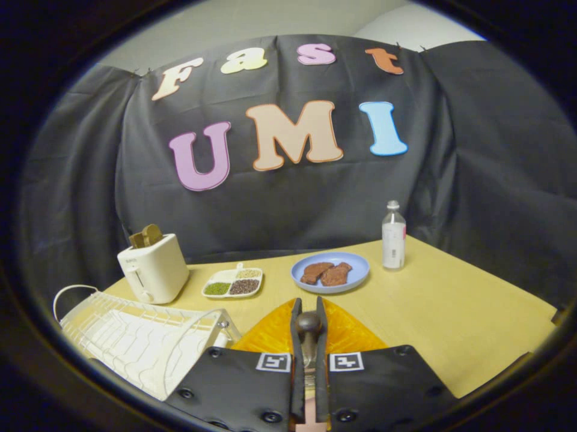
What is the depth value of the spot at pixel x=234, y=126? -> 76.0 cm
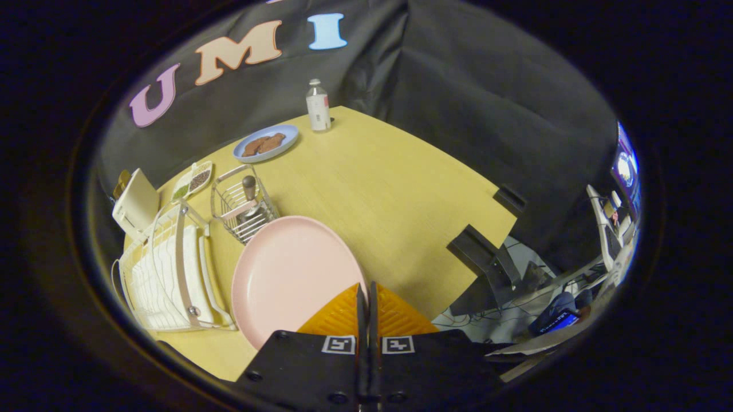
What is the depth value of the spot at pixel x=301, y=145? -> 47.8 cm
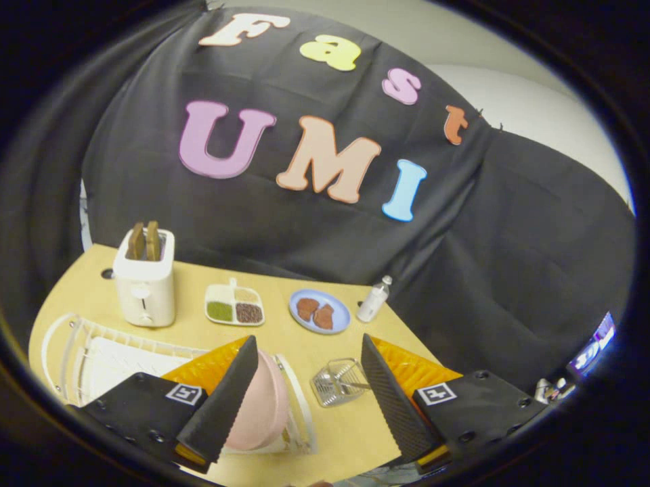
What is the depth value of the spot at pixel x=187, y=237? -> 75.0 cm
